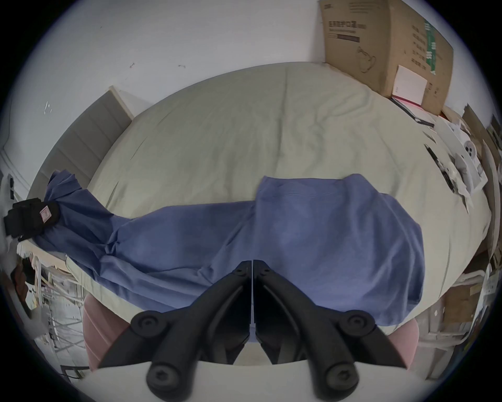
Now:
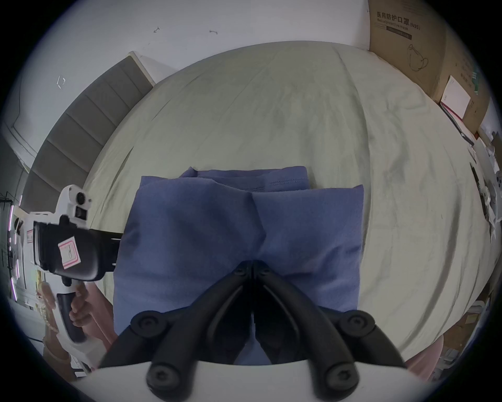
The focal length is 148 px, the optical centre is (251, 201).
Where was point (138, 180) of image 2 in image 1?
[126, 208]
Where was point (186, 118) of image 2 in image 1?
[156, 157]
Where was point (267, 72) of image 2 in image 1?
[218, 109]
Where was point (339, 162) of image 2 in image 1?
[250, 181]
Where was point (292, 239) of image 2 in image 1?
[210, 235]
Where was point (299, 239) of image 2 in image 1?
[214, 235]
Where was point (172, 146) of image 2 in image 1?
[147, 181]
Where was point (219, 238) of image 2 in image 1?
[172, 239]
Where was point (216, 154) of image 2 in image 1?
[174, 186]
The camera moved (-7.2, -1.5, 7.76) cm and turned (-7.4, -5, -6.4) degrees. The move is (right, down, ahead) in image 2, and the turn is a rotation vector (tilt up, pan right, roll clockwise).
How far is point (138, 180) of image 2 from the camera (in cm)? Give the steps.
In image 1: (126, 208)
Lens distortion: too large to triangulate
Estimated depth ~ 21.8 cm
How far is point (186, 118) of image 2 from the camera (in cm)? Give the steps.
In image 1: (156, 157)
Lens distortion: too large to triangulate
Estimated depth ~ 25.7 cm
